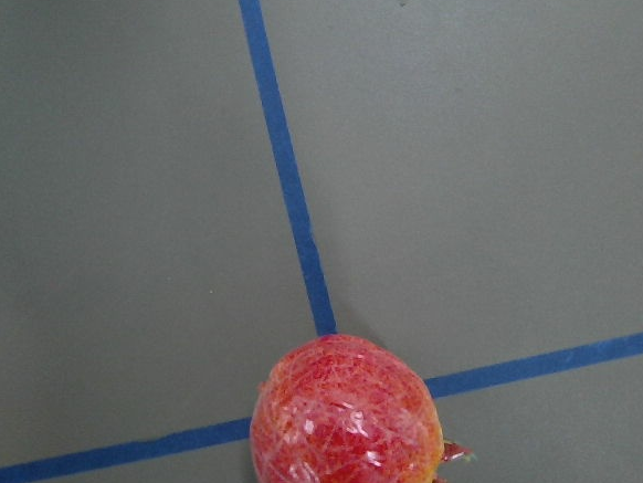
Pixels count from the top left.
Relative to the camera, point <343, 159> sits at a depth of 25.3 cm.
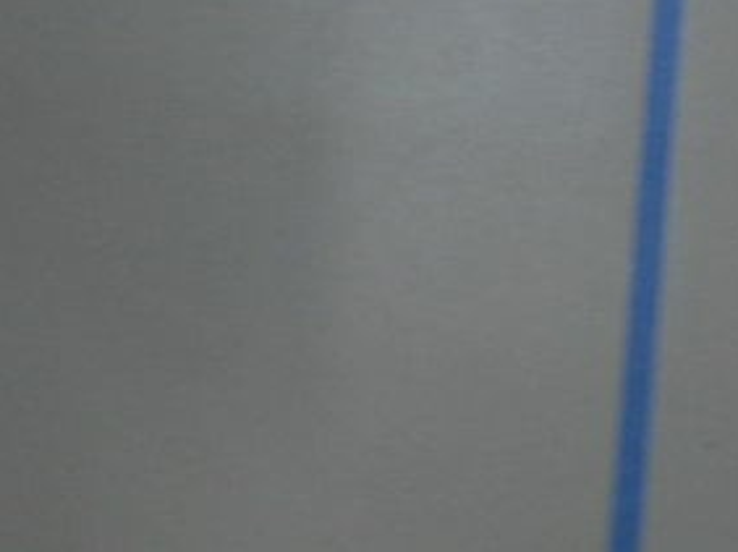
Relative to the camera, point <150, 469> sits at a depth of 35.7 cm.
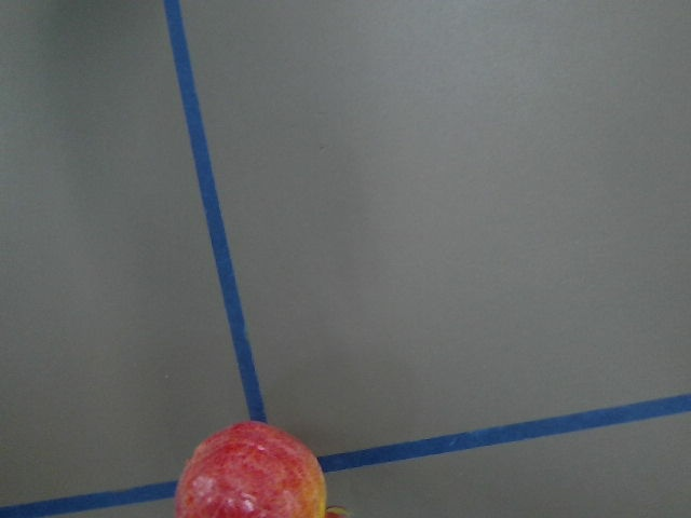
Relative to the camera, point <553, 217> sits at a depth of 28.8 cm.
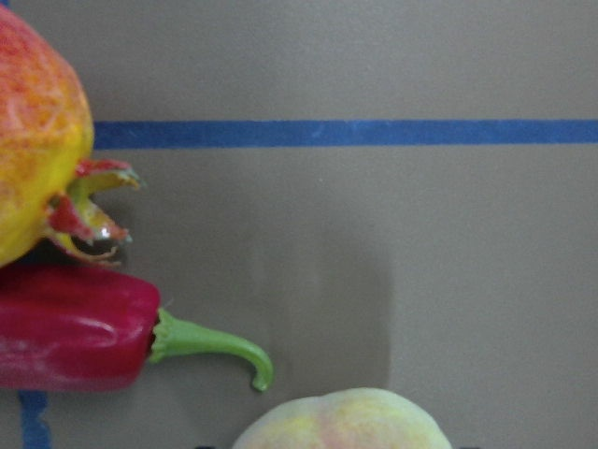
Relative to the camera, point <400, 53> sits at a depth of 16.7 cm.
